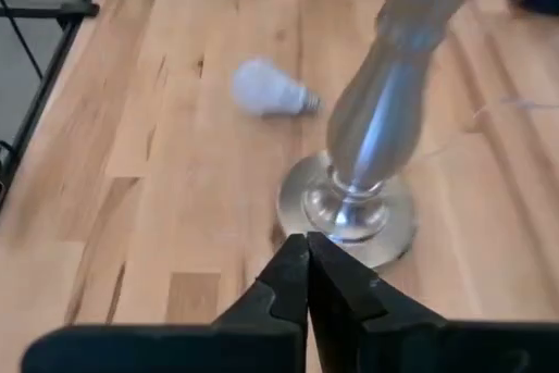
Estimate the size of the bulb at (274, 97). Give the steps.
True span ≈ 8.6 cm
Opposite edges: (236, 70), (296, 114)
Span in pixels = sqrt((296 - 236)^2 + (114 - 70)^2) = 74 px
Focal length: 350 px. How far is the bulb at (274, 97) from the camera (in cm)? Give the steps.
Depth = focal length * true span / span in pixels = 350 * 8.6 / 74 = 40.7 cm
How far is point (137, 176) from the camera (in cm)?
38.5
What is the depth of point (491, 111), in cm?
42.4
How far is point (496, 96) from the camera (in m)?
0.436
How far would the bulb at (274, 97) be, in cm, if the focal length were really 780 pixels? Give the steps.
Depth = focal length * true span / span in pixels = 780 * 8.6 / 74 = 90.6 cm
